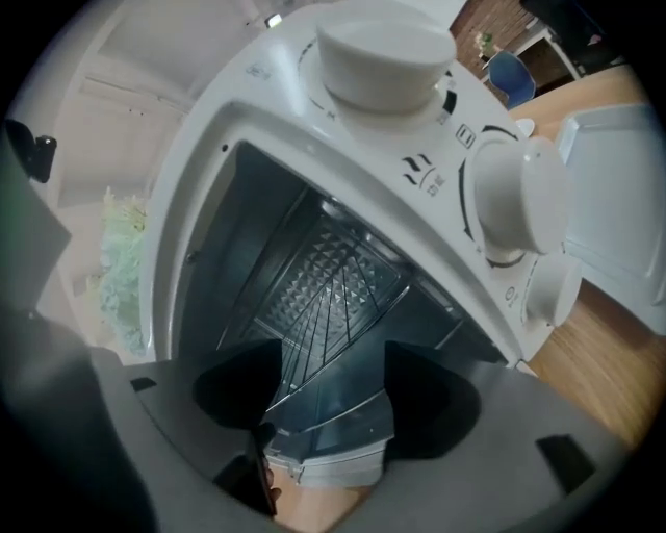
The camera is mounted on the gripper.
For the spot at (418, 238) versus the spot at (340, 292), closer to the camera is the spot at (418, 238).
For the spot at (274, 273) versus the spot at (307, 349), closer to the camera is the spot at (274, 273).
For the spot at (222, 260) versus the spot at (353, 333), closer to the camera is the spot at (222, 260).
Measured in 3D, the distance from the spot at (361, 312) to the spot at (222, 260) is 30 cm.
